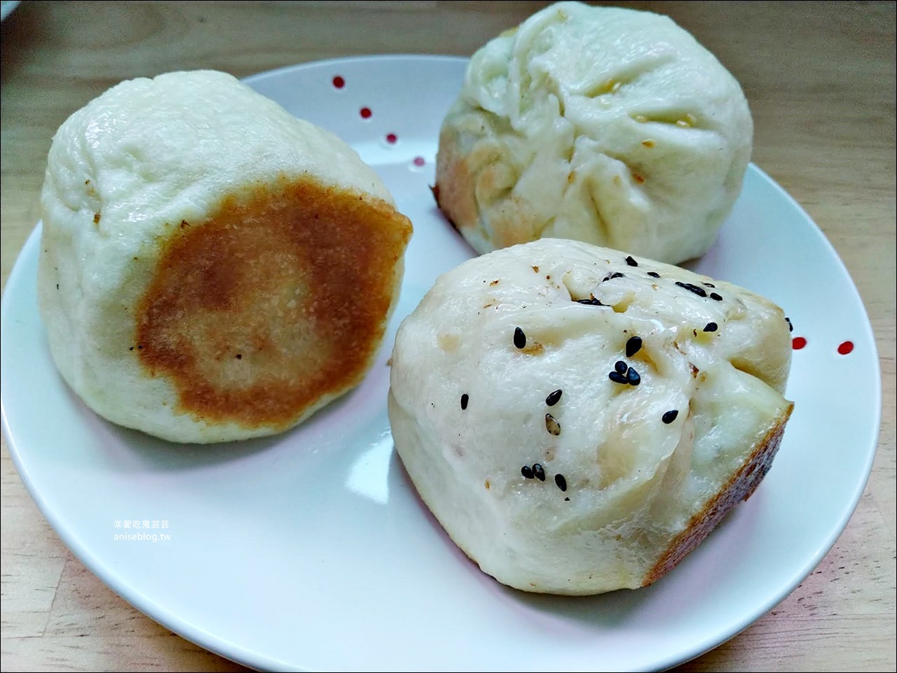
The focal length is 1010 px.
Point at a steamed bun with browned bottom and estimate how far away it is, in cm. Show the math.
Pixel: (585, 411)
Edge pixels: (392, 425), (786, 400)
Apparent span = sqrt((786 - 392)^2 + (425 - 400)^2) = 395 px
Real span ≈ 6.5 cm
Distance from the camera = focal length * real span / apparent span = 1010 * 6.5 / 395 = 16.6 cm
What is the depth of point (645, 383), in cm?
16.2
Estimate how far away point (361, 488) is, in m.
0.190
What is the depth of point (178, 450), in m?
0.192
